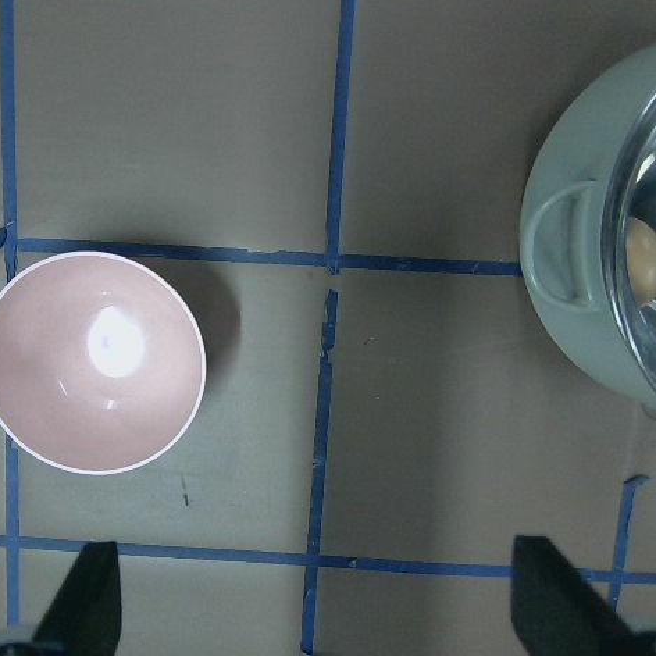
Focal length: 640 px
<question>How far must the end effector travel sideways and vertically to aim directly at the pot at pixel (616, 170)?</question>
<answer>170 millimetres to the right and 117 millimetres up.</answer>
<question>Is the egg to the gripper's left or to its right?</question>
<answer>Right.</answer>
<question>The pot: still ahead of the fingertips after they advance 400 millimetres in the direction they face?</question>
<answer>No.</answer>
<question>Where does the egg lie vertically with respect to the gripper's line of approach, according to the wrist camera?</question>
<answer>67 millimetres up.</answer>
<question>Along the approach direction, how far must the gripper still advance to reach the egg?</question>
<answer>240 millimetres.</answer>
